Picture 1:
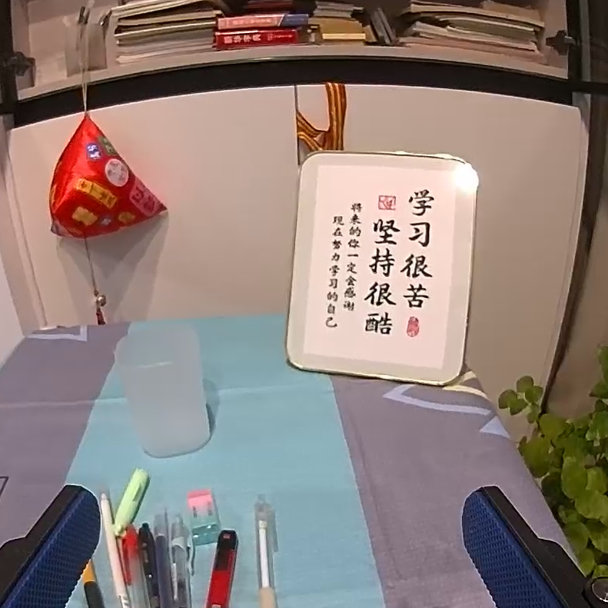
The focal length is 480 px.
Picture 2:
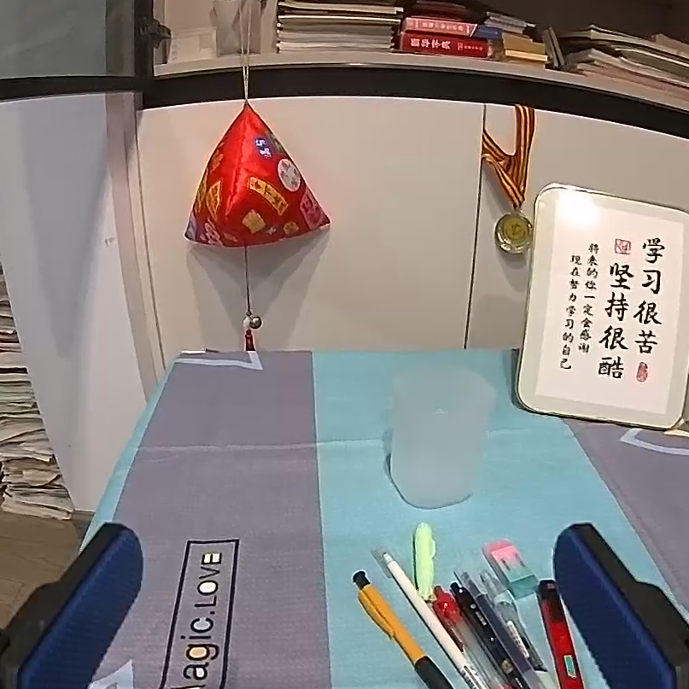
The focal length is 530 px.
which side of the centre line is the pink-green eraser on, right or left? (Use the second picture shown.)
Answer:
Right.
